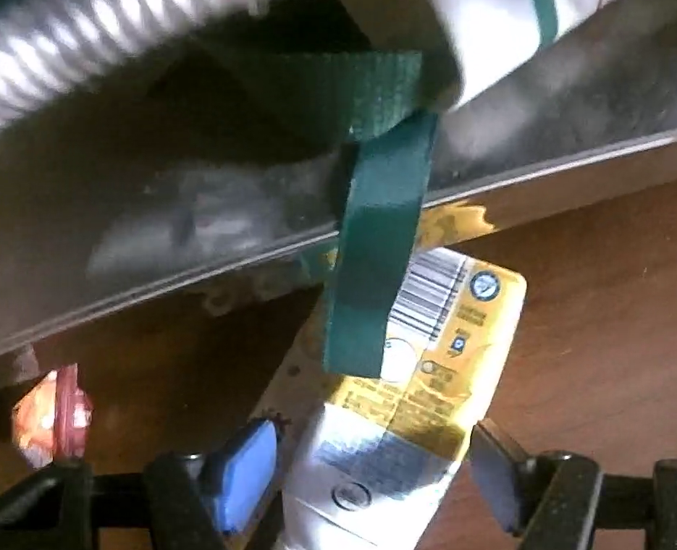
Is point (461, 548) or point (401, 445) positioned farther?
point (461, 548)

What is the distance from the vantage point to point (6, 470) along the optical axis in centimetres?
21.7

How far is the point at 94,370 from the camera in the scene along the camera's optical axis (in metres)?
0.209

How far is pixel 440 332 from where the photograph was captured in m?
0.134

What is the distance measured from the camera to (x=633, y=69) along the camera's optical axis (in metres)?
0.115

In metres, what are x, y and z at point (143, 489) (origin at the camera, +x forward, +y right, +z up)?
(0.081, -0.033, -0.035)

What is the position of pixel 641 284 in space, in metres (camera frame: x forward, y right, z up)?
(0.181, 0.112, -0.002)

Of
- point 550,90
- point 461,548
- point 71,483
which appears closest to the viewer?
point 71,483

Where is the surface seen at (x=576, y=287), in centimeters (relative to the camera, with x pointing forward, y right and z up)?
(18.3, 8.6, -0.4)

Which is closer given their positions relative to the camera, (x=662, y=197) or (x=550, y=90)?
(x=550, y=90)

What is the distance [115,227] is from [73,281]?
20 millimetres

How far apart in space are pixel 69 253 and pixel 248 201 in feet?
0.171

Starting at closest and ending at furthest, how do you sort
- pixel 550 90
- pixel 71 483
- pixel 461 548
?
pixel 71 483, pixel 550 90, pixel 461 548

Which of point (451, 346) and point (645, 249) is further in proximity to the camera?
point (645, 249)

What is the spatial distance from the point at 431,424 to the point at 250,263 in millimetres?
57

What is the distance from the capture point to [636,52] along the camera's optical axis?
115mm

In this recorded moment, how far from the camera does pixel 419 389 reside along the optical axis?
4.95 inches

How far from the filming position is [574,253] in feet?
0.610

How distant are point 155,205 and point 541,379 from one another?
0.136 metres

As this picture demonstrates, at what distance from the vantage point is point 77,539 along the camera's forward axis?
0.061 meters

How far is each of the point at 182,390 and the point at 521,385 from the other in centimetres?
12.5

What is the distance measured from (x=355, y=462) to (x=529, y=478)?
4.6 cm

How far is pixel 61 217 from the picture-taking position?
13.1 cm
